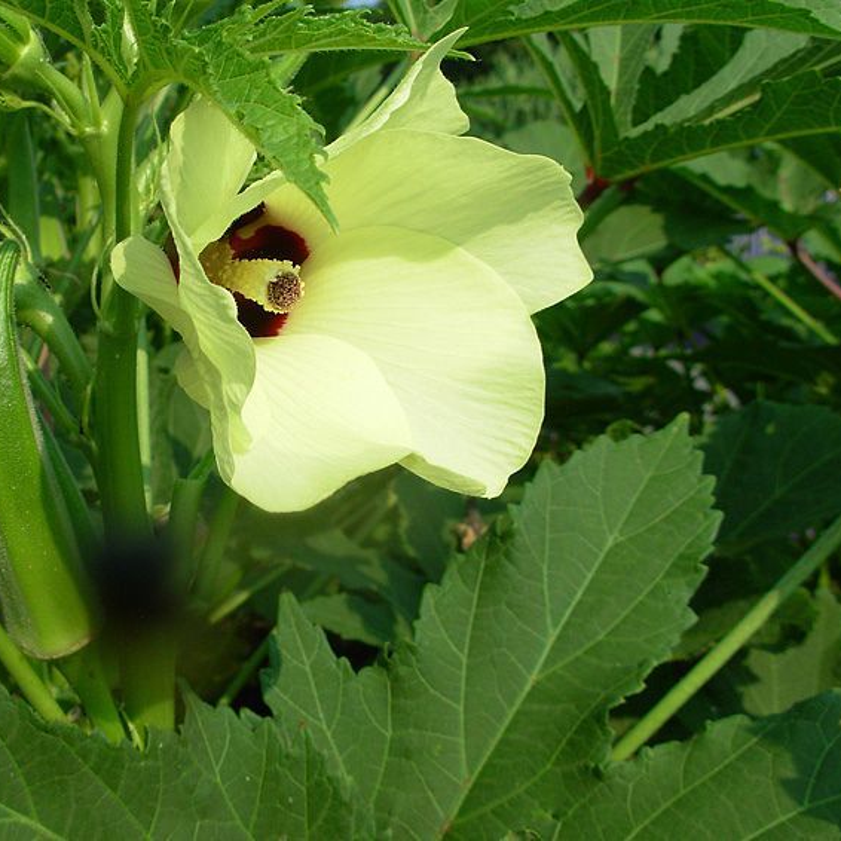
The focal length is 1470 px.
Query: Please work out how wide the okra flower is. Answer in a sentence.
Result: The real-world width of the okra flower is close to 89 millimetres.
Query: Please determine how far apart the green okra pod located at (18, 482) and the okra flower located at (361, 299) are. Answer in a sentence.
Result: Measured point to point, the green okra pod located at (18, 482) and the okra flower located at (361, 299) are 81 millimetres apart.
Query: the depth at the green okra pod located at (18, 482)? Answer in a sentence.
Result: Measured from the camera, the green okra pod located at (18, 482) is 308 millimetres away.
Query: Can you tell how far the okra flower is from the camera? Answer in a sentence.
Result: The range from the camera to the okra flower is 299 millimetres.
